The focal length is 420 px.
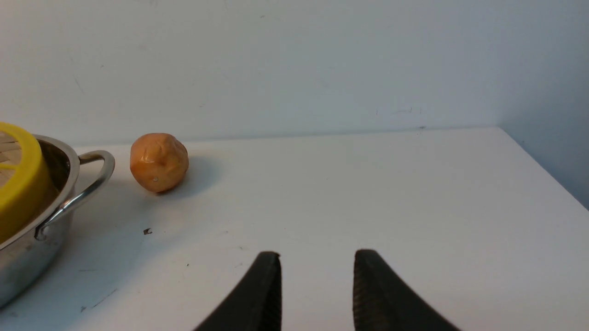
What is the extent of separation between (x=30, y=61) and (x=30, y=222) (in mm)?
296

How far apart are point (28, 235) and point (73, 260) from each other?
3.15 inches

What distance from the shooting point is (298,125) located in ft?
1.946

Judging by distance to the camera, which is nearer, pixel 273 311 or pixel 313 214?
pixel 273 311

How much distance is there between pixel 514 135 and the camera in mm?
606

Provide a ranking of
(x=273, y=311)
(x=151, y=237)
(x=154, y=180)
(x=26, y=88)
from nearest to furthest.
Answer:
(x=273, y=311) < (x=151, y=237) < (x=154, y=180) < (x=26, y=88)

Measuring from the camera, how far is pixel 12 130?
1.331 ft

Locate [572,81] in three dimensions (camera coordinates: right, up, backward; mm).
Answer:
(359, 123, -561)

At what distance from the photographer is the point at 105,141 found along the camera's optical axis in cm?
60.1

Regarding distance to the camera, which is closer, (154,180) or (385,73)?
(154,180)

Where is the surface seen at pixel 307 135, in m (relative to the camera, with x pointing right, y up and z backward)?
(0.005, 0.054, -0.599)

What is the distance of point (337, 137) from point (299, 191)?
13.8 centimetres

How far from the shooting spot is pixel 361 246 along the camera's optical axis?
39.2 cm

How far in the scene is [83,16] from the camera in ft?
1.679

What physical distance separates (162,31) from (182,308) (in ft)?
1.147

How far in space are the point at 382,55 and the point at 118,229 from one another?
0.377 m

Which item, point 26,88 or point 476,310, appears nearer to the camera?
point 476,310

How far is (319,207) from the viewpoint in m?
0.445

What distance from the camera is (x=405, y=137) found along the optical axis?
57.6 centimetres

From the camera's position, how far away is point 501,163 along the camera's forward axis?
508 millimetres

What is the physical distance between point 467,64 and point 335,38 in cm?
17.7

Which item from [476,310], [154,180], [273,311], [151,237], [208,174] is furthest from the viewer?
[208,174]

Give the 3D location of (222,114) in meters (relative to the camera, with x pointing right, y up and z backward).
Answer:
(-0.113, 0.082, -0.582)
